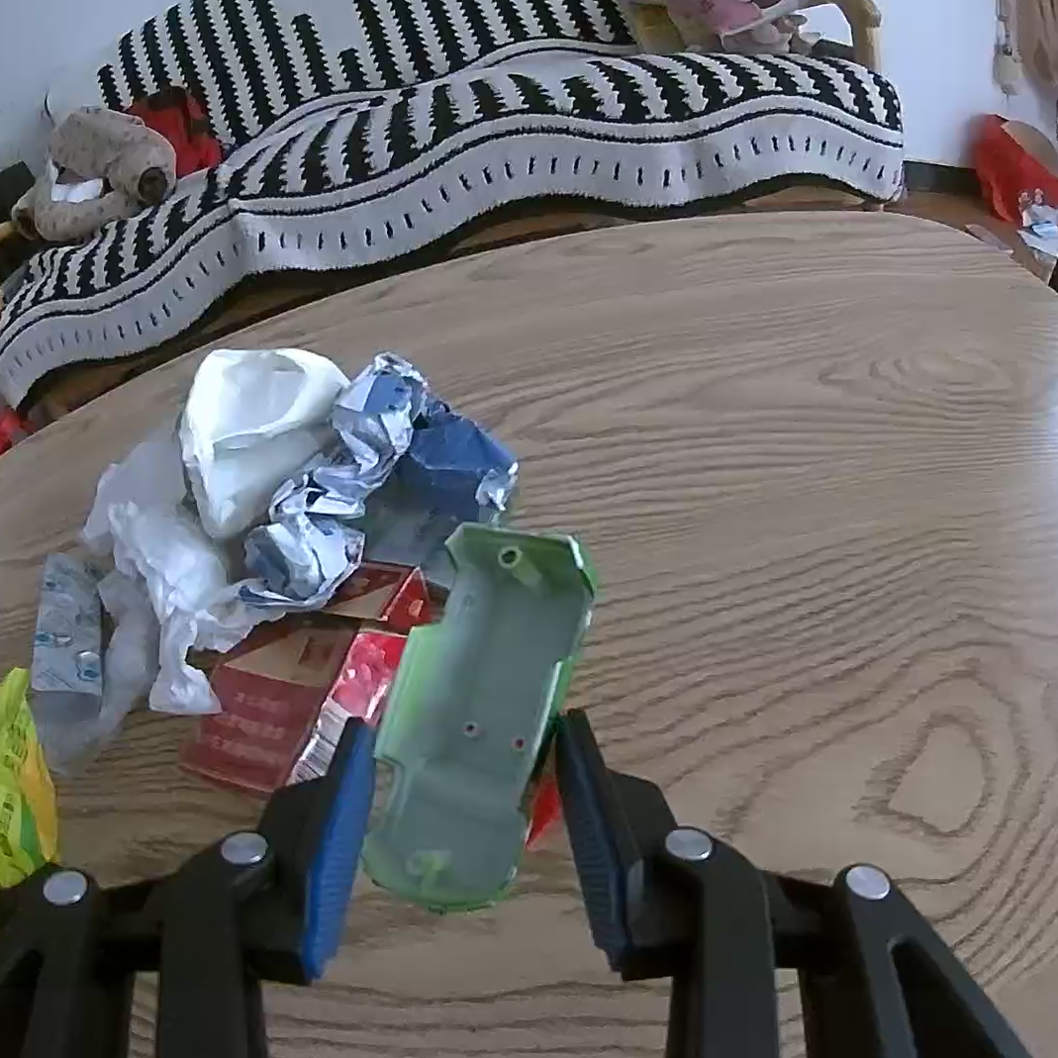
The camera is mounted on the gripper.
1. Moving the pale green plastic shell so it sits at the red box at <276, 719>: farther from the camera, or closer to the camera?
farther
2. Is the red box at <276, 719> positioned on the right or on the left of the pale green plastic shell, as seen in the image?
left
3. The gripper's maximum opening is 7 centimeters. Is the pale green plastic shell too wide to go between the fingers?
no
